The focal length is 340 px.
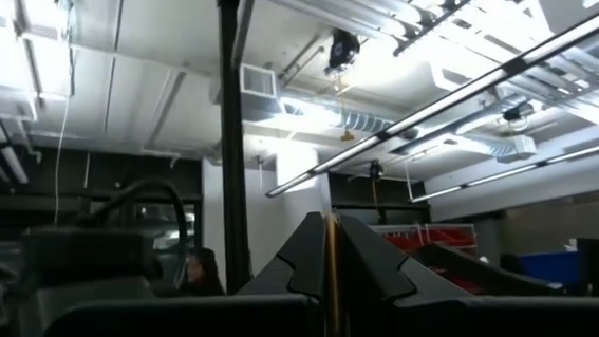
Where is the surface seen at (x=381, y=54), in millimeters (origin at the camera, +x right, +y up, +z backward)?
(755, 1046, -3132)

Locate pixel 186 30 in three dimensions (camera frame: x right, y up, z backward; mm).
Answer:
(-928, 1136, -2801)

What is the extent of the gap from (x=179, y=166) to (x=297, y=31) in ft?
9.897

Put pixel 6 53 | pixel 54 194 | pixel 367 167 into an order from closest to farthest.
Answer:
1. pixel 6 53
2. pixel 54 194
3. pixel 367 167

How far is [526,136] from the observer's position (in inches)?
185.25

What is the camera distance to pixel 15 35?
101.28 inches

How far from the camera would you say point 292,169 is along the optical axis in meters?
4.946

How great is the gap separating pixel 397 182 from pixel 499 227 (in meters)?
1.709

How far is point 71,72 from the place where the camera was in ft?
10.163

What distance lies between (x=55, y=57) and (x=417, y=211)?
17.547 ft

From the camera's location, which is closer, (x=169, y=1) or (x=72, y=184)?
(x=169, y=1)

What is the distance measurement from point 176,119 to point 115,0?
1753mm

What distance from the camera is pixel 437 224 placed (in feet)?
18.867

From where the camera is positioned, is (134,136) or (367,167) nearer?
(134,136)

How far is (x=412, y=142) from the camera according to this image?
464.7 centimetres

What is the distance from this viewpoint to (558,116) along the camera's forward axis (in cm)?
420.3

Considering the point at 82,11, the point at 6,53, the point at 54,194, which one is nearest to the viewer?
the point at 82,11

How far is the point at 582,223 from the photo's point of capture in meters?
4.340

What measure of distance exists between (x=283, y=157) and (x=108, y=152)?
2.391 m

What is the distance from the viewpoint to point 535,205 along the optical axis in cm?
480.9

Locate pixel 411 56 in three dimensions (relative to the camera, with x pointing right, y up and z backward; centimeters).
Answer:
(85.6, 85.6, -260.8)

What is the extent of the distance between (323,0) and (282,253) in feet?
7.478
